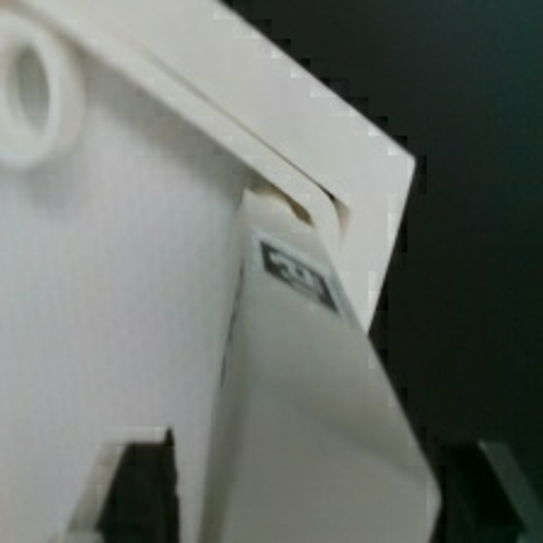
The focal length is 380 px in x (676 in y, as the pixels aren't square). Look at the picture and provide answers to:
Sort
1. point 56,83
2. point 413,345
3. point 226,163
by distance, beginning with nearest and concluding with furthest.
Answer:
point 56,83, point 226,163, point 413,345

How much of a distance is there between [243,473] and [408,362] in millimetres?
153

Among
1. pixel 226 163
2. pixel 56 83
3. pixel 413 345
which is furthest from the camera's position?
pixel 413 345

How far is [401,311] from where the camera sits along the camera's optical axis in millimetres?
195

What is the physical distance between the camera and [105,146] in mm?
171

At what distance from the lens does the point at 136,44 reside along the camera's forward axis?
0.471 ft

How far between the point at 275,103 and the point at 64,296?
0.111 meters

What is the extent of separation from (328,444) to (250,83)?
102mm

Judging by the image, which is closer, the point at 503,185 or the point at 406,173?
the point at 406,173

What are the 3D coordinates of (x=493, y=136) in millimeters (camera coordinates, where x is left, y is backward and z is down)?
(-106, -187, -36)

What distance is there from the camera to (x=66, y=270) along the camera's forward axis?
0.580 feet

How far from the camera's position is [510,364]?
0.672 feet

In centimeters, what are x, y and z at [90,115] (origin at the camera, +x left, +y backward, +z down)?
(8.1, -16.9, -3.8)

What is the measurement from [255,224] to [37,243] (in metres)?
0.118

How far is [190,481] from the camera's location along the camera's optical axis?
0.196 meters

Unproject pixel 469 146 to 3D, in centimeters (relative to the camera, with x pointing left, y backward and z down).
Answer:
(-9.4, -18.7, -3.3)

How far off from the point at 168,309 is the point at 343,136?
9.3 centimetres

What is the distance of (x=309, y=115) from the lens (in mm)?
152

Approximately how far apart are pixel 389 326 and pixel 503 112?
79 mm

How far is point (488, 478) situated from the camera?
0.255 ft

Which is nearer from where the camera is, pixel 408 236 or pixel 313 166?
pixel 313 166

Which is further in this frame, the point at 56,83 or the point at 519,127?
the point at 519,127

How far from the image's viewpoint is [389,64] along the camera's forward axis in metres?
0.178
